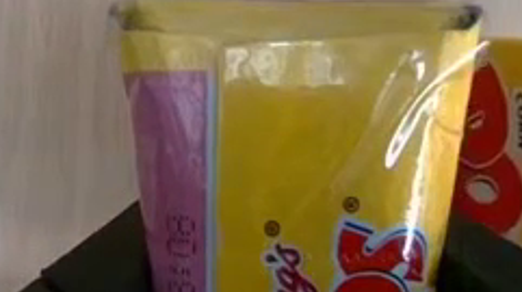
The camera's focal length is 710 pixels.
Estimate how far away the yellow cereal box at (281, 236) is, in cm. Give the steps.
Physical span ≈ 3.2 cm
Edges: (148, 236), (442, 236)
Span in pixels = 442 - 148 = 294 px
Distance = focal length * physical span / span in pixels = 710 * 3.2 / 294 = 7.7 cm
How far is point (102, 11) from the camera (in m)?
0.20
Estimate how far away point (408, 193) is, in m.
0.07
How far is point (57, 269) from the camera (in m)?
0.08
